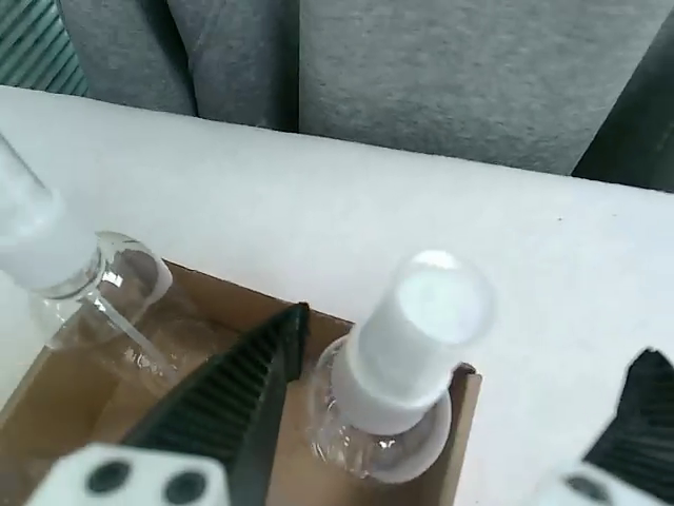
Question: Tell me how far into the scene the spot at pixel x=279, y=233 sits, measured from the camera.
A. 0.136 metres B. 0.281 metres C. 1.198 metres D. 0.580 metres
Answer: B

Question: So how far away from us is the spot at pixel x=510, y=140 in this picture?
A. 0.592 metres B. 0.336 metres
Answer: B

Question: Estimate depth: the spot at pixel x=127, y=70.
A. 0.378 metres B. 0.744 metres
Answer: A

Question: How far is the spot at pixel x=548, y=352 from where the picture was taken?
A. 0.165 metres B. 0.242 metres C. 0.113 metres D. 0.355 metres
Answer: B

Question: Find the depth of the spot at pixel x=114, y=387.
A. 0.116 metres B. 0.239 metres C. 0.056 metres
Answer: B

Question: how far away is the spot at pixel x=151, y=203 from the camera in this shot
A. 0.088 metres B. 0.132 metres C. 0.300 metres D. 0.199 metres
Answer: C

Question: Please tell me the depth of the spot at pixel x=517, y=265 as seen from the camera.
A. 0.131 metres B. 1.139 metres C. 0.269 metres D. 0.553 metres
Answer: C

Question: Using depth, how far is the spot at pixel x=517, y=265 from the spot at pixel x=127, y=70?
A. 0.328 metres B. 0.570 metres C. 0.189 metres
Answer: A

